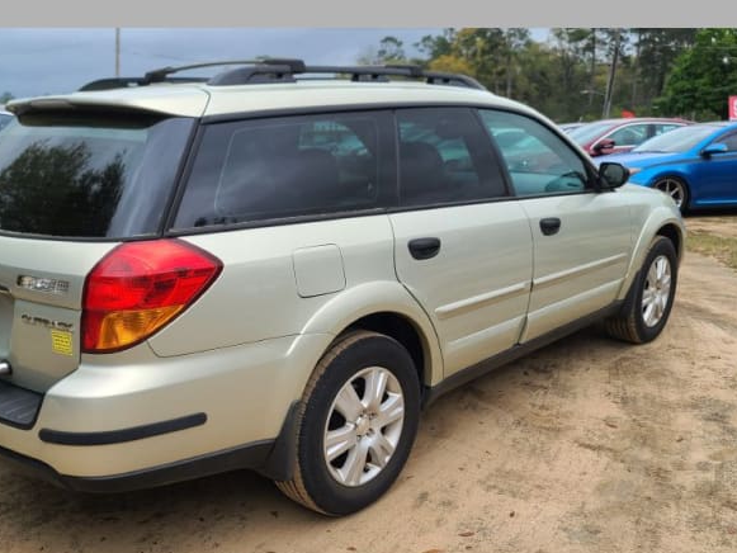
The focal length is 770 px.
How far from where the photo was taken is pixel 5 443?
8.36 feet

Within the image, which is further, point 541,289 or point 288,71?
point 541,289

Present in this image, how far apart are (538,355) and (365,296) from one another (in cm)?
250

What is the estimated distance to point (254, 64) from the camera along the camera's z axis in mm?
3315

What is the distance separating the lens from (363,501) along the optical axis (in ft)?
10.3

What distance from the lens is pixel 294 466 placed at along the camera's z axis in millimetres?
2844

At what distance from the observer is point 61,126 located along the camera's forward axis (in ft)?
9.67

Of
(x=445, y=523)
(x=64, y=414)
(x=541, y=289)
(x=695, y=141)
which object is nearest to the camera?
(x=64, y=414)

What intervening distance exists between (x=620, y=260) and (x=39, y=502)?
356cm

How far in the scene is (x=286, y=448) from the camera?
2796 millimetres

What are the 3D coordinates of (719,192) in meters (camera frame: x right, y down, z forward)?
(5.14, -1.23, 11.53)

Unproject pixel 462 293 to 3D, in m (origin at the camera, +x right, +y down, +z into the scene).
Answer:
(0.43, 0.08, 3.52)

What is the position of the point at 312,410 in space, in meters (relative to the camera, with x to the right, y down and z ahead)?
(-0.21, 0.50, 2.84)

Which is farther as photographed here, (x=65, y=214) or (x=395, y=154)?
(x=395, y=154)

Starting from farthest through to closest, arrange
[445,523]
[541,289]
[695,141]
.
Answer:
[695,141], [541,289], [445,523]

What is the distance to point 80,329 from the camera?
2413 millimetres

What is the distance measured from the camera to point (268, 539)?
118 inches

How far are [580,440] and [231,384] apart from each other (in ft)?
6.73

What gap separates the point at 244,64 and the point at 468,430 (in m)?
2.13

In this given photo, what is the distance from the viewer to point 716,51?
2451 inches

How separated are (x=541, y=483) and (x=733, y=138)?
32.1 ft

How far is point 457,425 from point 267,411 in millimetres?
1618

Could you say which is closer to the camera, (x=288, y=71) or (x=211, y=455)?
(x=211, y=455)
